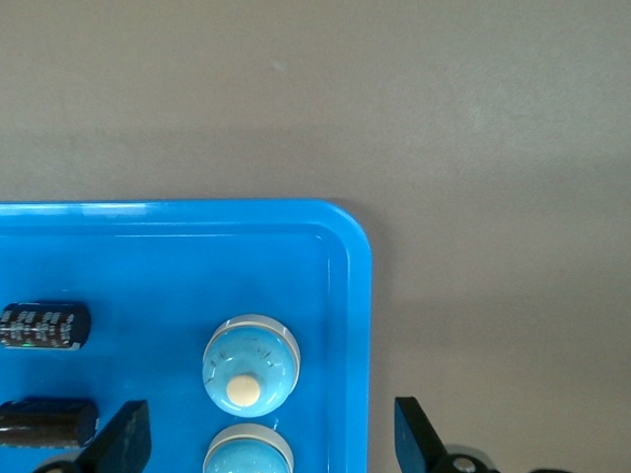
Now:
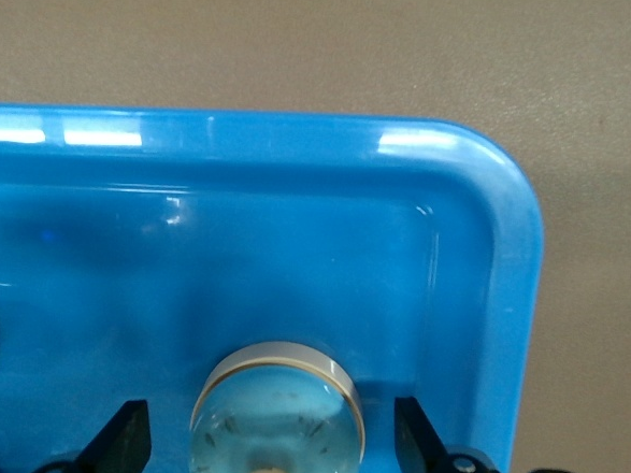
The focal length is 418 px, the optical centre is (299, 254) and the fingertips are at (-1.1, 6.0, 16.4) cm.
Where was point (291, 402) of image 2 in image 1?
[253, 342]
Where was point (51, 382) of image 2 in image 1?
[122, 345]
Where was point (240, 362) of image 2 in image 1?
[228, 326]
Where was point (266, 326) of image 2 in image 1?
[240, 306]
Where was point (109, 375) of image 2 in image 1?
[155, 339]
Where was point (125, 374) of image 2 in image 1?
[164, 338]
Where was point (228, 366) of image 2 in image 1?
[221, 328]
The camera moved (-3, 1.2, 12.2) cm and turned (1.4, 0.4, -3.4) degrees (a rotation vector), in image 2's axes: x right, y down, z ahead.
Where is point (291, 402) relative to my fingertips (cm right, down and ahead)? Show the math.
Same point in image 1: (253, 342)
Lens distortion: small
Corrected for the turn = (253, 342) rotated by (-1.4, -0.4, 3.4) degrees = (244, 350)
Shift in y = 350 − 402 = -52 px
Pixels from centre = 350 − 254 = 96 px
Depth = (focal length × move down − pixels from centre × move ahead) / shift = (418 × 1.2 − 96 × 12.2) / (-52) = (501.6 − 1171.2) / (-52) = -669.6 / (-52) = 12.9 cm
Right of the camera = (x − centre x) × depth / focal length = (291 − 299) × 12.9 / 418 = -0.2 cm
Down from the camera = (y − centre y) × depth / focal length = (402 − 254) × 12.9 / 418 = 4.6 cm
Offset = (right, down, depth) − fingertips = (-0.2, 4.6, 12.9) − (-1.1, 6.0, 16.4) = (0.9, -1.4, -3.5) cm
Would the fingertips close on that exact spot? maybe
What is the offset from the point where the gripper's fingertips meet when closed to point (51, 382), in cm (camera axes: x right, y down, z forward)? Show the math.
Same point in image 1: (122, 345)
Lens distortion: small
Corrected for the turn = (122, 345) rotated by (-1.4, -0.4, 3.4) degrees = (112, 345)
Shift in x = 112 − 51 = 61 px
Pixels from centre = 112 − 299 = -187 px
Depth = (focal length × move right − pixels from centre × move ahead) / shift = (418 × (-3) − (-187) × 12.2) / 61 = (-1254 − (-2281.4)) / 61 = 1027.4 / 61 = 16.8 cm
Right of the camera ≈ -10.1 cm
Down from the camera ≈ 5.2 cm
Offset = (right, down, depth) − fingertips = (-10.1, 5.2, 16.8) − (-1.1, 6.0, 16.4) = (-9.0, -0.8, 0.4) cm
Would the fingertips close on that exact spot? no
